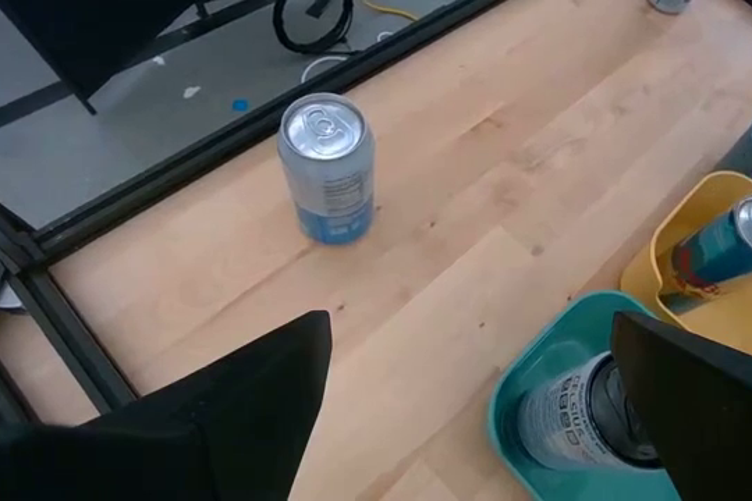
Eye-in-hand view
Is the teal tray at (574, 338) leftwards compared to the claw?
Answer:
No
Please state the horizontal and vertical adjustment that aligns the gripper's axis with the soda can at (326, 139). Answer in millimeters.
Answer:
Left: 82 mm, up: 26 mm
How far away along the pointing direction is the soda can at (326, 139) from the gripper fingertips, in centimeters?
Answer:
20 cm
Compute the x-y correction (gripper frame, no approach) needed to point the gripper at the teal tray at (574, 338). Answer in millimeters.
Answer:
Right: 102 mm, down: 136 mm
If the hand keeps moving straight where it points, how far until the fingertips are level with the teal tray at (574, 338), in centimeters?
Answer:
23 cm
